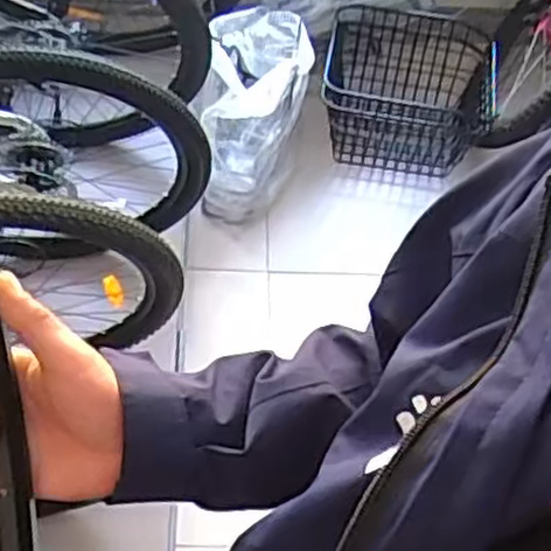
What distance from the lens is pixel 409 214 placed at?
5.999 ft

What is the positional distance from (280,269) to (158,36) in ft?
1.841

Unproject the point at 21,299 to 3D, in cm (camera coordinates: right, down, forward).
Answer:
(-15.0, 1.4, 47.4)

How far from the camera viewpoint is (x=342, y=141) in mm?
1846

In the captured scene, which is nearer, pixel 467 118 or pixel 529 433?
pixel 529 433

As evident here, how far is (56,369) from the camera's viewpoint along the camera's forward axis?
48.0 cm

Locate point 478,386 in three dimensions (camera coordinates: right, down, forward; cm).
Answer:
(7.1, 3.9, 29.5)

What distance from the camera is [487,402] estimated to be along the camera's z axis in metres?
0.286

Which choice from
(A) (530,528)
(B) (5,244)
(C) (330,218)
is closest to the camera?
(A) (530,528)

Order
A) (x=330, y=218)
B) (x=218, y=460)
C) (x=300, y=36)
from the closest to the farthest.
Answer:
(x=218, y=460), (x=300, y=36), (x=330, y=218)

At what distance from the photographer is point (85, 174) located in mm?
1472

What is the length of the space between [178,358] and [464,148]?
0.744 metres

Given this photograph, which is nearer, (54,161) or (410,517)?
(410,517)

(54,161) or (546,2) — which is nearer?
(54,161)

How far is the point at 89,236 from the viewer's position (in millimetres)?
1118

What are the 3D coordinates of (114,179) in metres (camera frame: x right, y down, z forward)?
(-0.302, -0.181, 1.506)

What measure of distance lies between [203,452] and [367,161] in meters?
1.440

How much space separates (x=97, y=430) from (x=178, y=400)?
5.1 cm

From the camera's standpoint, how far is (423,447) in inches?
11.68

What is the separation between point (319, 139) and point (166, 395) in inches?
55.33

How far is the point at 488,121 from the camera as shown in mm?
1713

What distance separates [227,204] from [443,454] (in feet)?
5.039

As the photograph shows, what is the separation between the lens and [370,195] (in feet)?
6.082
